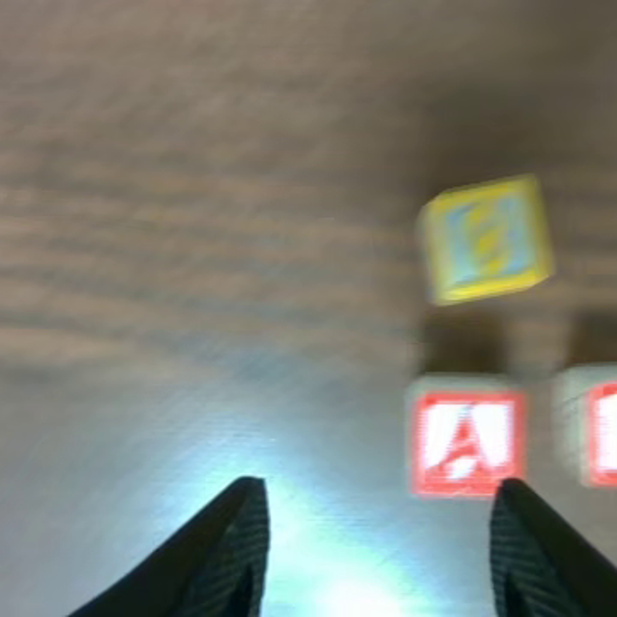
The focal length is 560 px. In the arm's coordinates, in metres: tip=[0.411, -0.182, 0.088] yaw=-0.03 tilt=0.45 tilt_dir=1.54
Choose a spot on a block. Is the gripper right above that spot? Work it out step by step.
Block: at (482, 221)
Spot straight below the gripper: (371, 406)
Gap right in the image ≈ 0.031 m
Gap up in the image ≈ 0.059 m
Image right, in the arm's axes = (cos(yaw), sin(yaw)) = (cos(-0.03), sin(-0.03)) = (1.000, -0.030)
Image up, in the arm's axes = (-sin(yaw), cos(yaw)) = (0.030, 1.000)
Move = gap right × image right + gap up × image up = 0.031 × (1.000, -0.030) + 0.059 × (0.030, 1.000) = (0.033, 0.058) m
Target = tip + move = (0.411, -0.182) + (0.033, 0.058) = (0.444, -0.124) m
Length of the move = √(0.033² + 0.058²) = 0.067 m
Lined up (within 0.02 m)? 0.067 ≥ 0.02, so no
